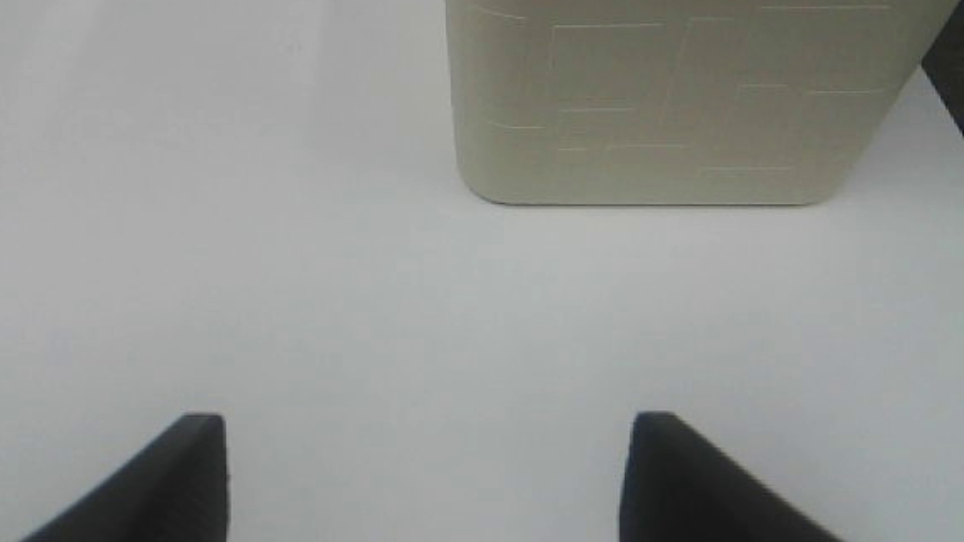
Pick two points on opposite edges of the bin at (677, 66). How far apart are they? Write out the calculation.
Actual span ≈ 19.2 cm
Edges: (448, 43), (931, 43)
Span in pixels = 931 − 448 = 483 px
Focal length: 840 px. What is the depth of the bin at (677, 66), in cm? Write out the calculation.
Depth = focal length × actual span / span in pixels = 840 × 19.2 / 483 = 33.4 cm
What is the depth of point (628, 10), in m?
0.33
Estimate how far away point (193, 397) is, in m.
0.36
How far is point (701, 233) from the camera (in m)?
0.42
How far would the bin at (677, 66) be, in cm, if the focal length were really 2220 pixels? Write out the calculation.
Depth = focal length × actual span / span in pixels = 2220 × 19.2 / 483 = 88.2 cm
